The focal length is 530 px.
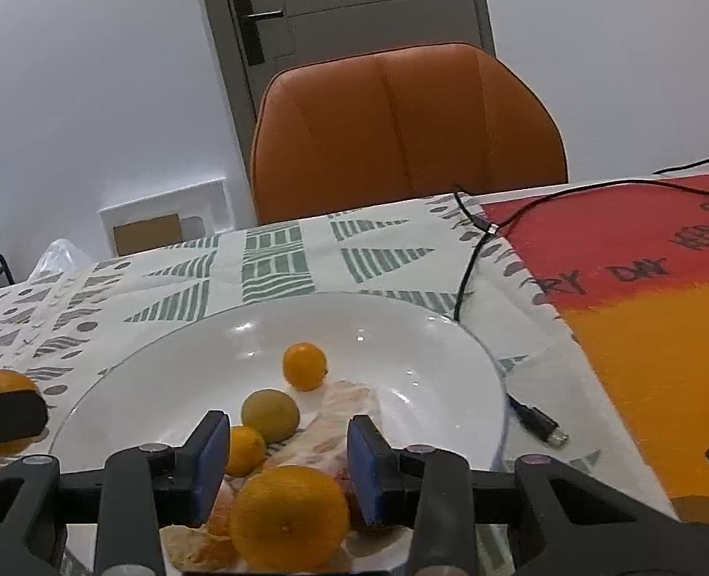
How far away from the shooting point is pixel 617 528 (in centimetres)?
6.4

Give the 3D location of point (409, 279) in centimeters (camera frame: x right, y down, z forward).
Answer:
(4.1, -0.6, 39.5)

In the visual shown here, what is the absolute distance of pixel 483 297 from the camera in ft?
1.144

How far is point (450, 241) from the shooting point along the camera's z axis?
44.5cm

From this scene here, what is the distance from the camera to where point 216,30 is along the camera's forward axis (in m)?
1.523

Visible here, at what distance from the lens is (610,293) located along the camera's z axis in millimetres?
345

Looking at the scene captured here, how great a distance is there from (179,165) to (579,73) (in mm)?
1268

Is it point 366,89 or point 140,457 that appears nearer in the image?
point 140,457

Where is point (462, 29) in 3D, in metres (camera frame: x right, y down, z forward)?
(0.375, -0.844, 1.596)

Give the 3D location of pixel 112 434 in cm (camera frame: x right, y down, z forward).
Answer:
(-12.1, 7.5, 24.3)

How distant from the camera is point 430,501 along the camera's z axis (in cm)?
7.8

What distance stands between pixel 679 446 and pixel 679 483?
0.079 ft

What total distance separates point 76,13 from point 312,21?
0.788 meters

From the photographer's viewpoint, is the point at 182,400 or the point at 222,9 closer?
the point at 182,400

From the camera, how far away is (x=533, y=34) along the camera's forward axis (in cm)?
132.5

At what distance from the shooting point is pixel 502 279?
353 millimetres

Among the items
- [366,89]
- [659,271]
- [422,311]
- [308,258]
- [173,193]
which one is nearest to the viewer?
[422,311]

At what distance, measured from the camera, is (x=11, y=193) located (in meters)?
1.644

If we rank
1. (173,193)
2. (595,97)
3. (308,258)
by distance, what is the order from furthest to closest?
(173,193) > (595,97) > (308,258)

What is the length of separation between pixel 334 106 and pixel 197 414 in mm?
607

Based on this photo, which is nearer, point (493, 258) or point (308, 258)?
point (493, 258)

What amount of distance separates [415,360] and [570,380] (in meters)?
0.080

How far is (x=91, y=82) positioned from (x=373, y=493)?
183.2cm
